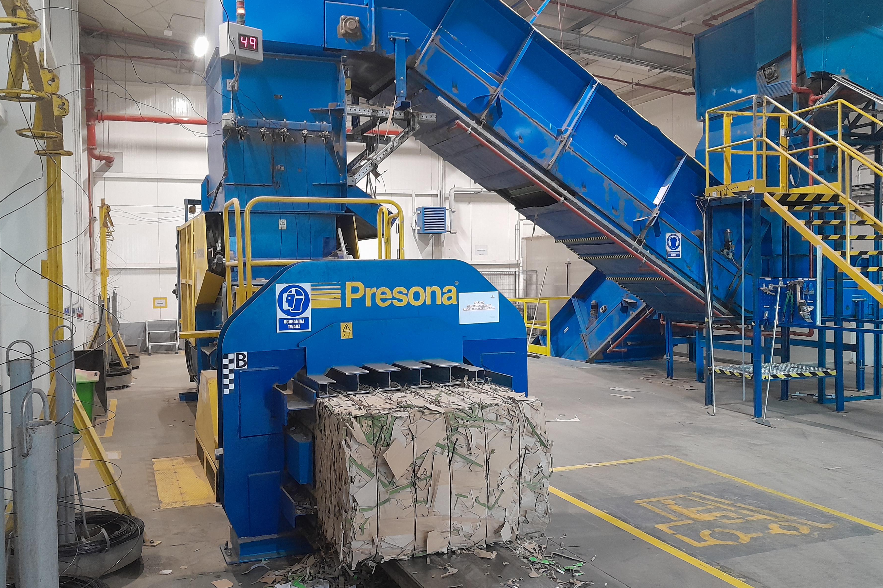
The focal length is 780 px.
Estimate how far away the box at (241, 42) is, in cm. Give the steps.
Edges: (219, 42), (262, 42)
Actual size ≈ 39.5 cm
Apparent size = 262 - 219 = 43 px
Distance from the camera = focal length * actual size / apparent size = 780 * 39.5 / 43 = 716.5 cm
